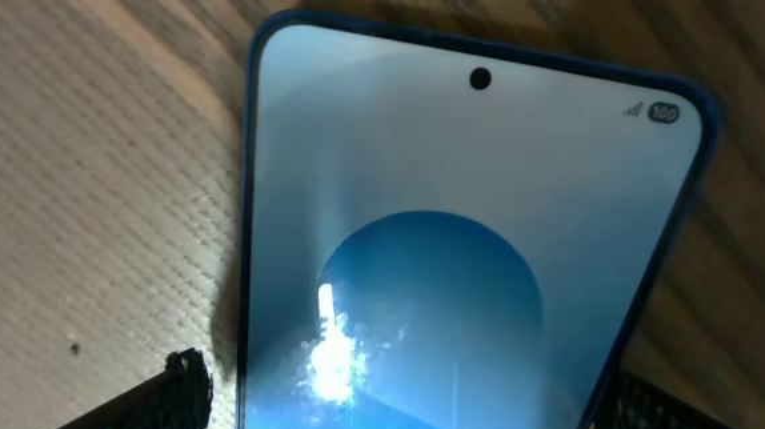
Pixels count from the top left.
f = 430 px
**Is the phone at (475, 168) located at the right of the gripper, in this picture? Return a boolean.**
True

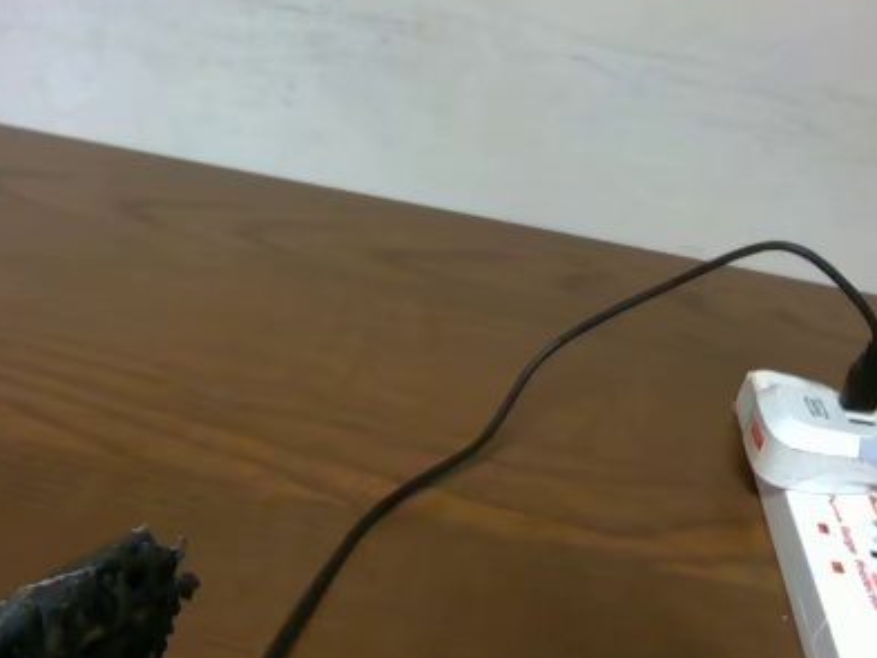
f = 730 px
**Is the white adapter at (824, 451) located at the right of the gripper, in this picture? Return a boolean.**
True

